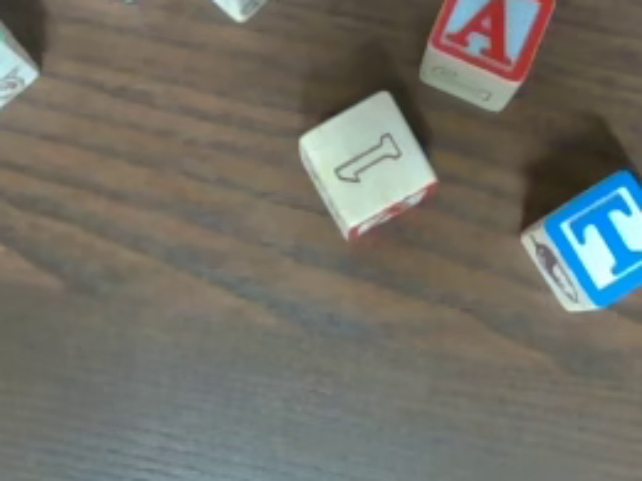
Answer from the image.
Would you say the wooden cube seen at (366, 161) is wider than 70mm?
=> no
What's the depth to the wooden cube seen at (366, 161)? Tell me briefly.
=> 226mm.
